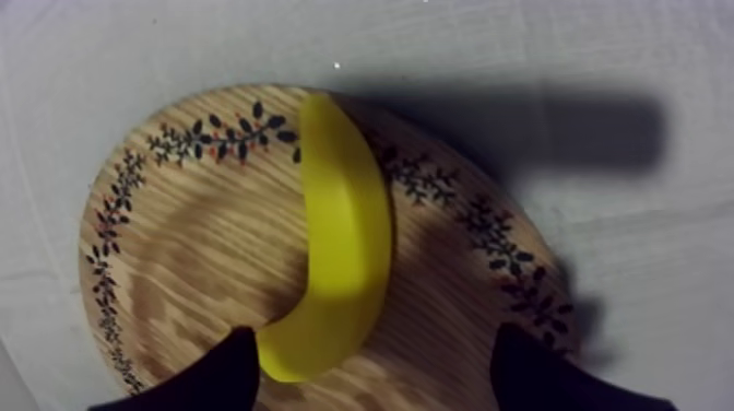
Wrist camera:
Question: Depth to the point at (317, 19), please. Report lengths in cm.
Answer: I'd say 15.8 cm.

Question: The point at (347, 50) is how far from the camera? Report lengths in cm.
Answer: Close to 16.1 cm.

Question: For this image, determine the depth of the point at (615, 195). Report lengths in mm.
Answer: Depth: 158 mm.

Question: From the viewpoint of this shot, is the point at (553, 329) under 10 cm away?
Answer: No

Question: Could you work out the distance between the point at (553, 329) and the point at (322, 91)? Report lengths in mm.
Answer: I get 148 mm.

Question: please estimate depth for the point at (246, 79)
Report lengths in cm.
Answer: Approximately 17.2 cm.

